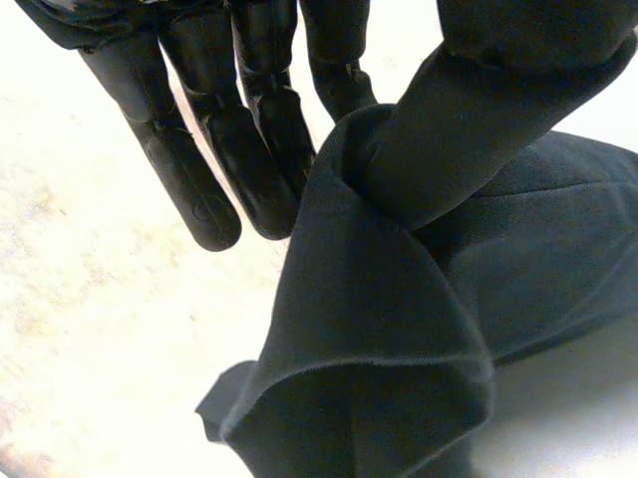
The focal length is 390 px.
- How long would a straight line from the surface at column 27, row 258 to the surface at column 29, row 196 be (metres)? Return JSON.
- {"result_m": 0.099}
- how far is the surface at column 63, row 406 from the surface at column 114, row 248 in real life
Use metres. Return JSON.
- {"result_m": 0.272}
- What distance separates the surface at column 82, row 183 from the camera (metres)? Return JSON.
- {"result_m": 0.645}
- Estimate, in the real 3D scene, the distance from the surface at column 28, row 80 to the surface at column 78, row 429. Use metres. Return JSON.
- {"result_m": 0.576}
- The surface at column 114, row 248 is how far from the camera (metres)? Return JSON.
- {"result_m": 0.663}
